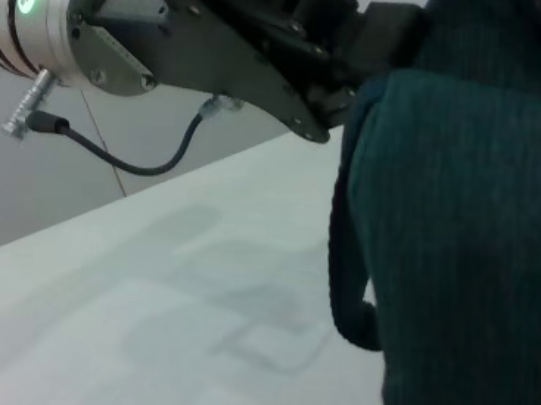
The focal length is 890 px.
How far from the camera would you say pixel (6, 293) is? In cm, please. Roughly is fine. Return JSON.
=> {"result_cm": 63}
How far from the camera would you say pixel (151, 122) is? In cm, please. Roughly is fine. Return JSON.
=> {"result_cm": 132}
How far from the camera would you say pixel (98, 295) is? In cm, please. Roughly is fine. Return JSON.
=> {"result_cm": 59}
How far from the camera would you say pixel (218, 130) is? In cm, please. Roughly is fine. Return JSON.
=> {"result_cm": 132}
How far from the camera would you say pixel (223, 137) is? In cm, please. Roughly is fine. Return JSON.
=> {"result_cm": 134}
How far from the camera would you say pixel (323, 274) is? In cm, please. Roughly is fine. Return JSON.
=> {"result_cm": 53}
